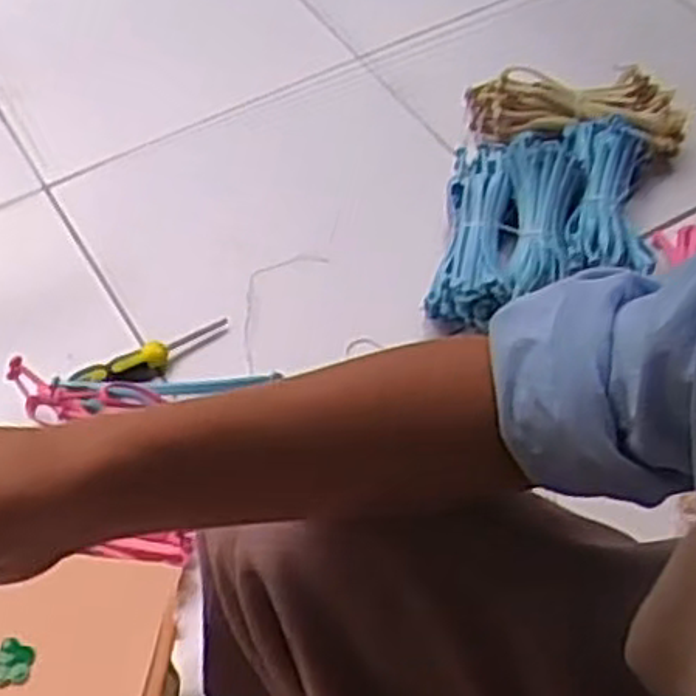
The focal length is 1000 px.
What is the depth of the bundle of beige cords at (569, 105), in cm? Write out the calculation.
Opposite edges: (464, 94), (687, 119)
Actual size ≈ 23.7 cm
Size in the image = √((687 − 464)² + (119 − 94)²) = 224 px
Depth = focal length × actual size / size in the image = 1000 × 23.7 / 224 = 105.8 cm
